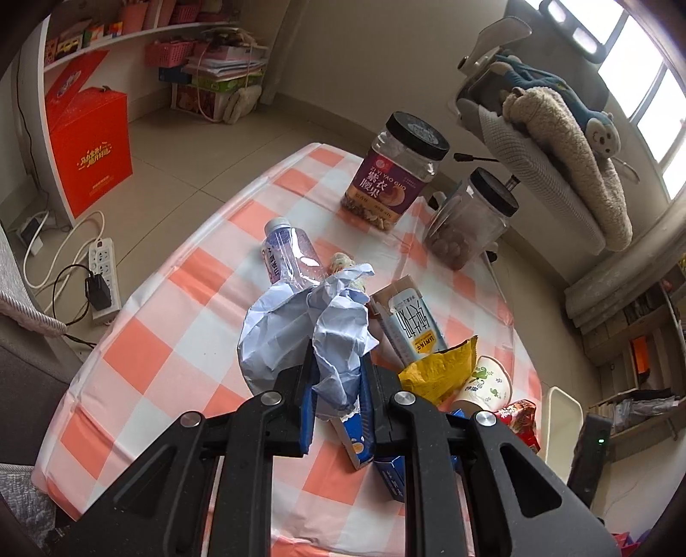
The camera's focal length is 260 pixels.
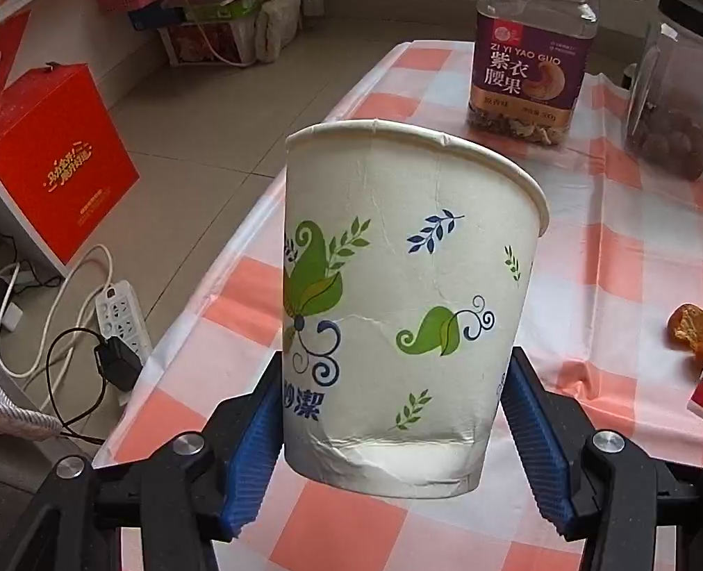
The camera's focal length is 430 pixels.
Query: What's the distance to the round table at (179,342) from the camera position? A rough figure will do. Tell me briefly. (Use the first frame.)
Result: Roughly 22 cm from the viewpoint.
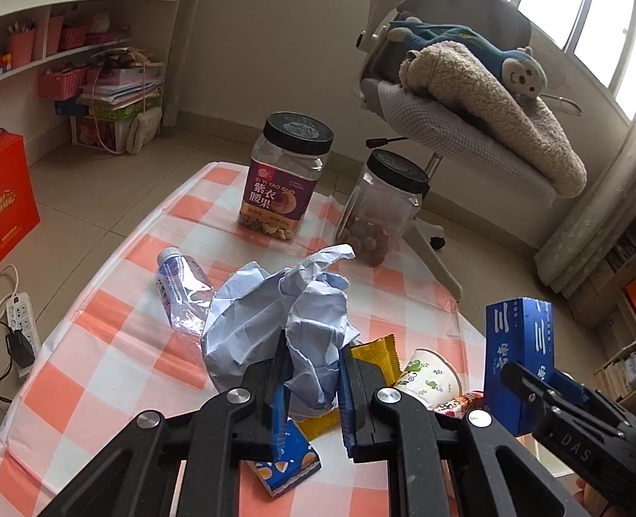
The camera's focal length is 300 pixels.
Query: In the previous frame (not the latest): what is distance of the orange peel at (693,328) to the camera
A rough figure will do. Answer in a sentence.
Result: It's about 22 cm away.
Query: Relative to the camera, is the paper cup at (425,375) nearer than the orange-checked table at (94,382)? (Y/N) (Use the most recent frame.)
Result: N.
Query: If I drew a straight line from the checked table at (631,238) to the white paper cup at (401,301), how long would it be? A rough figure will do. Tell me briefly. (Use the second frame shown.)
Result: Close to 27 cm.
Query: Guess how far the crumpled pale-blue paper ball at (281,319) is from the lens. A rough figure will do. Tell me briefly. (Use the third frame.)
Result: Approximately 11 cm.
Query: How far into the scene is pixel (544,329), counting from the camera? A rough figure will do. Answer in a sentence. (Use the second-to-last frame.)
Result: I'd estimate 24 cm.
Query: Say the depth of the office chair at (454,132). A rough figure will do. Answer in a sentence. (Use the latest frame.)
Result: It's roughly 42 cm from the lens.
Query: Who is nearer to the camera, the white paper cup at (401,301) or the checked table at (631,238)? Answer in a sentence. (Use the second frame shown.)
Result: The nearer one is the white paper cup.
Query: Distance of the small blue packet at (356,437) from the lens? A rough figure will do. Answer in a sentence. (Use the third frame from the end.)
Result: It's about 21 cm away.
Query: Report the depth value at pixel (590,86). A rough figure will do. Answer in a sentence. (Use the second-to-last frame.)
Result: Pixel (590,86) sits about 38 cm away.
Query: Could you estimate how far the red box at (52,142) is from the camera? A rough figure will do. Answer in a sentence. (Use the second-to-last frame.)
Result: The camera is 59 cm from the red box at (52,142).
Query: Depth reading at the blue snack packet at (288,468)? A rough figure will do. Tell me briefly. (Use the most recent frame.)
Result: 21 cm from the camera.
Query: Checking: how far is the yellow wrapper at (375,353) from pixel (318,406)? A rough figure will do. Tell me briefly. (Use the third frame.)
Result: 19 cm or so.
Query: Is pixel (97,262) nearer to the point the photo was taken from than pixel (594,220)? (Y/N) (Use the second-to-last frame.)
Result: N.
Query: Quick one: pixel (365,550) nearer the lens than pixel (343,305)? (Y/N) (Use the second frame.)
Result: N.
